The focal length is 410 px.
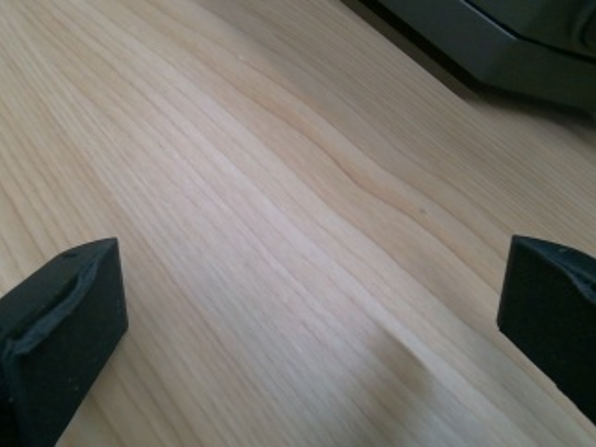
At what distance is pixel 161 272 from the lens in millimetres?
110

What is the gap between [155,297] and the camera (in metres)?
0.11

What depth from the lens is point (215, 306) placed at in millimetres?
110

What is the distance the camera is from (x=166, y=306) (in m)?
0.11

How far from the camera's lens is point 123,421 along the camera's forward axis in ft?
0.29

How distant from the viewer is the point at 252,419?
98 millimetres

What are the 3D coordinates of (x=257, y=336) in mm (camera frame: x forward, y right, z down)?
(110, -11, 31)

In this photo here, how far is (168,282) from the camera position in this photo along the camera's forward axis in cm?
11.0

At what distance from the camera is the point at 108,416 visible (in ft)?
0.28

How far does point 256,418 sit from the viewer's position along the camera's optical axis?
98 mm

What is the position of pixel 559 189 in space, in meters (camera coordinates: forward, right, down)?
(0.195, 0.121, -0.016)

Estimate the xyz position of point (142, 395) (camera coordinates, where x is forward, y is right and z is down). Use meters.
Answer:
(0.093, -0.037, 0.041)
